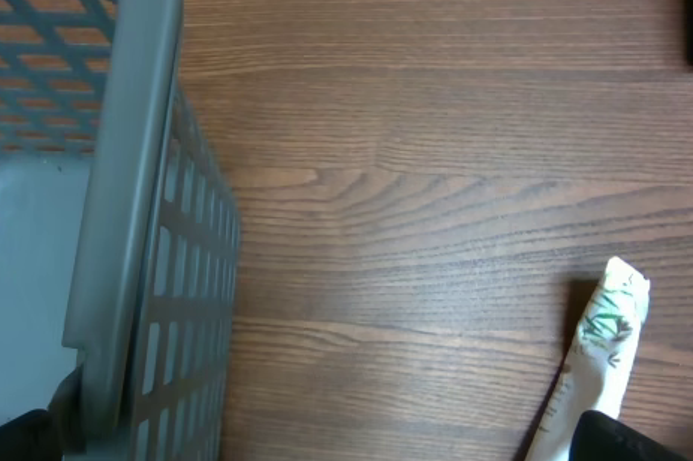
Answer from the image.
**How far must the fingertips go to be at the tube near (597, 364)? Answer in cm. Use a full sentence.**
From the end effector fingertips to the tube near (597, 364) it is 30.4cm.

